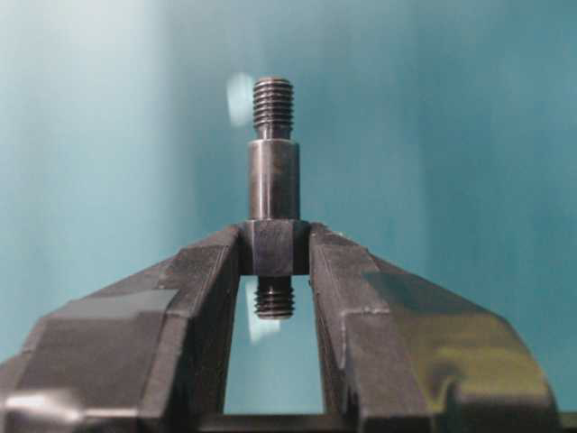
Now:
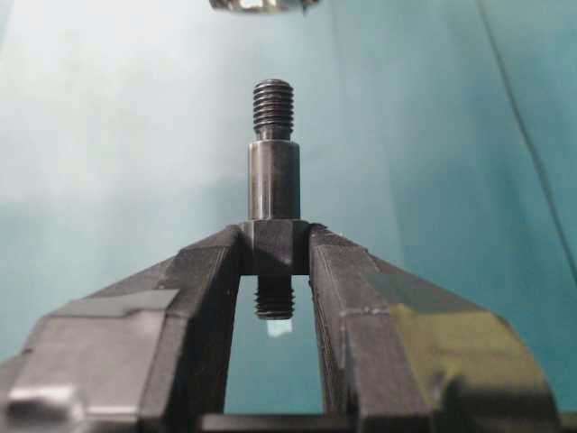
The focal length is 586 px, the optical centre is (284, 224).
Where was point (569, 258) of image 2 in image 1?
out of view
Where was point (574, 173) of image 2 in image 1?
out of view
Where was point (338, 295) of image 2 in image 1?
on the gripper
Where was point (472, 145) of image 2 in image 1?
out of view
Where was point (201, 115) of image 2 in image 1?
out of view
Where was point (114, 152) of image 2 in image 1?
out of view
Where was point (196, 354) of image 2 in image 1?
on the gripper
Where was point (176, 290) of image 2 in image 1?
on the gripper
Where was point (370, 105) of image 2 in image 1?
out of view
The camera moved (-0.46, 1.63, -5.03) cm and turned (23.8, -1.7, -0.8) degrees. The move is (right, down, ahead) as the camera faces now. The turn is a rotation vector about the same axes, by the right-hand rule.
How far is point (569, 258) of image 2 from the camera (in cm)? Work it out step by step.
Same point in image 1: out of view, so can't triangulate
Depth ≈ 29.6 cm
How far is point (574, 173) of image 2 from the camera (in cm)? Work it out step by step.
Same point in image 1: out of view, so can't triangulate
Depth ≈ 32.3 cm
